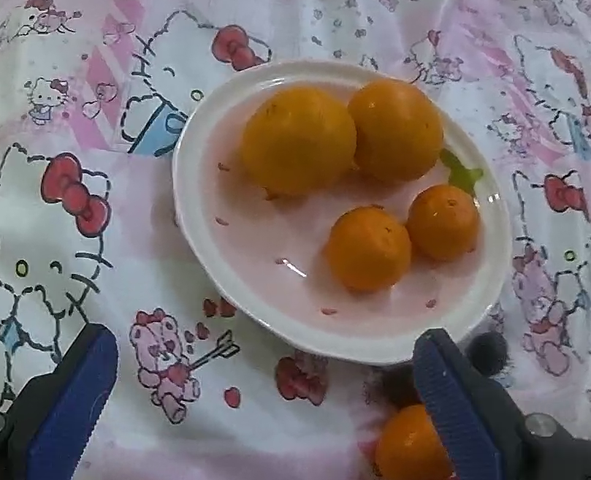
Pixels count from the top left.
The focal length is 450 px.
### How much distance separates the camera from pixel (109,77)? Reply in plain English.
The image puts pixel (109,77) at a depth of 24.1 cm.

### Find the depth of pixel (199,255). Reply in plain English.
From where the picture was taken, pixel (199,255) is about 20.0 cm away.

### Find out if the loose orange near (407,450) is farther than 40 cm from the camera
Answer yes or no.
No.

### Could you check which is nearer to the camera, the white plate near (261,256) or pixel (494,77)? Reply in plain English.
Of the white plate near (261,256) and pixel (494,77), the camera is closer to the white plate near (261,256).

